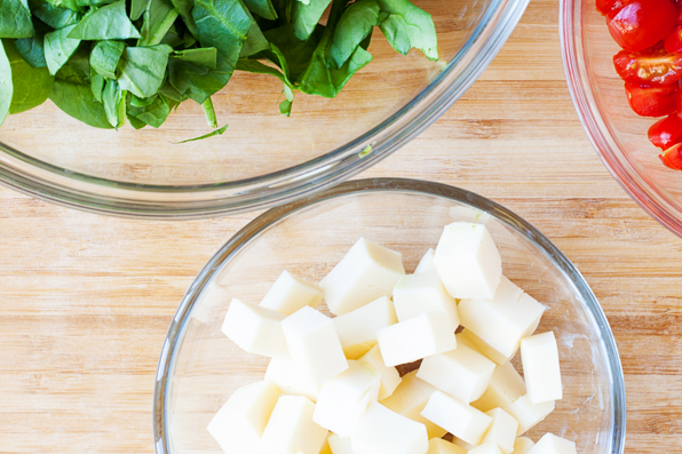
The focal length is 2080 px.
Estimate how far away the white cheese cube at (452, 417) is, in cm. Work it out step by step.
Endpoints: (428, 400), (484, 432)
Physical size ~ 2.0 cm
Size in pixels = sqrt((484 - 428)**2 + (432 - 400)**2) = 64 px
Depth = focal length * physical size / size in pixels = 2080 * 2.0 / 64 = 65.0 cm
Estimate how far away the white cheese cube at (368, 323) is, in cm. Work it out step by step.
Endpoints: (340, 340), (396, 315)
Physical size ~ 2.0 cm
Size in pixels = sqrt((396 - 340)**2 + (340 - 315)**2) = 61 px
Depth = focal length * physical size / size in pixels = 2080 * 2.0 / 61 = 68.2 cm
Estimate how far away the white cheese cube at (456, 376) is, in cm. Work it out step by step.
Endpoints: (424, 358), (485, 390)
Physical size ~ 2.2 cm
Size in pixels = sqrt((485 - 424)**2 + (390 - 358)**2) = 69 px
Depth = focal length * physical size / size in pixels = 2080 * 2.2 / 69 = 66.3 cm
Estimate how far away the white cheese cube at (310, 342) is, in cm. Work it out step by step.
Endpoints: (300, 308), (327, 379)
Physical size ~ 2.4 cm
Size in pixels = sqrt((327 - 300)**2 + (379 - 308)**2) = 76 px
Depth = focal length * physical size / size in pixels = 2080 * 2.4 / 76 = 65.7 cm
